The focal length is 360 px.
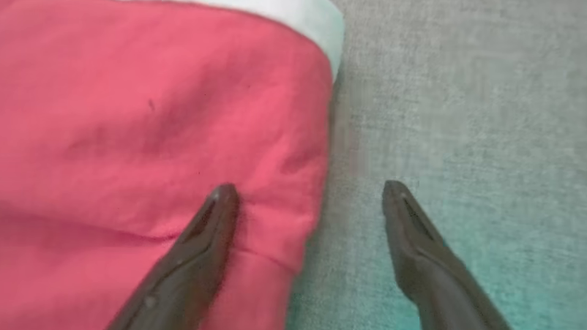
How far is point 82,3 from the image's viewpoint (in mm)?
121

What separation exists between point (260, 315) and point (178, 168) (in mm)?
46

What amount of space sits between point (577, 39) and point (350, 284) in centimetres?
11.4

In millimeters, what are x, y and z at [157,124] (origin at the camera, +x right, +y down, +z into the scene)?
(-38, -11, 102)

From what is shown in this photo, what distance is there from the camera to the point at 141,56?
4.26 inches

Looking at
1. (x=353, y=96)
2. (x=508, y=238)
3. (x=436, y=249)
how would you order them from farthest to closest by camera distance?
1. (x=353, y=96)
2. (x=508, y=238)
3. (x=436, y=249)

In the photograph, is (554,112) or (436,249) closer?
(436,249)

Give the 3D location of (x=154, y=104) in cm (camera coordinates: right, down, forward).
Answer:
(-3.9, -1.7, 10.2)

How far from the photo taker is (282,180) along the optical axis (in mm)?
100

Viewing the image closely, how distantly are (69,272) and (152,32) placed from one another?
0.242 ft

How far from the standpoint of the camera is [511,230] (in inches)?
4.07

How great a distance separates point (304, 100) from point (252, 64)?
18 mm

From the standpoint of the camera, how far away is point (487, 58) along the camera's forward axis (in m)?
0.124

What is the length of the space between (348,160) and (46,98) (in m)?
0.095

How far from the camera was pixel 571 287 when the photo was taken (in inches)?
3.74

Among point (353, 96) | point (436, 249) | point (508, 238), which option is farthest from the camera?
point (353, 96)

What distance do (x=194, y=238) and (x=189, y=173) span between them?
0.074 feet

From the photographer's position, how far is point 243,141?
0.342 feet

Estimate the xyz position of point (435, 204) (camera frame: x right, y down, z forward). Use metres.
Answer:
(0.044, 0.012, 0.111)

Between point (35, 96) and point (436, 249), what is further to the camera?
point (35, 96)

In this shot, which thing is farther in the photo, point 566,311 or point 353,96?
point 353,96

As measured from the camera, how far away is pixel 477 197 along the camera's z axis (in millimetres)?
108

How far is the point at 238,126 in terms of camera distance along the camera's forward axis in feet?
0.343
